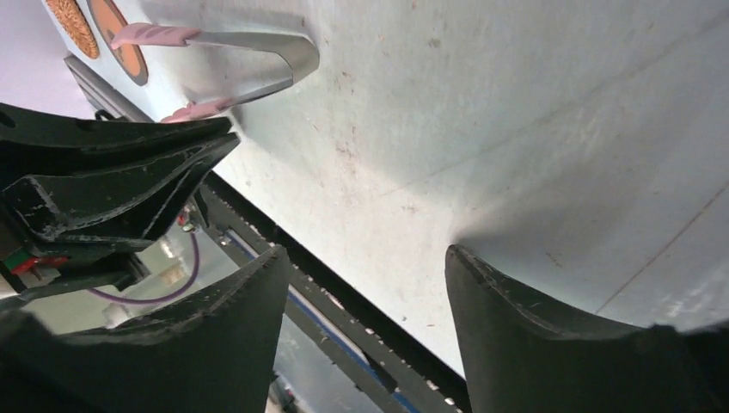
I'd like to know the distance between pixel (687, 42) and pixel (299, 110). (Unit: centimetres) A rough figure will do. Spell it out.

fourteen centimetres

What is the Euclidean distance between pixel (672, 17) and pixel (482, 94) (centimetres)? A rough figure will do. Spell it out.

four centimetres

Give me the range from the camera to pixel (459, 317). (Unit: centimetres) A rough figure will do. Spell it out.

twelve centimetres

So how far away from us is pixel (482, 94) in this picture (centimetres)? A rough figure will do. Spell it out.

ten centimetres

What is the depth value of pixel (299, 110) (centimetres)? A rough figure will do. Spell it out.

eighteen centimetres

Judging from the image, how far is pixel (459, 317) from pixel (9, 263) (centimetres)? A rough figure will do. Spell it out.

fifteen centimetres

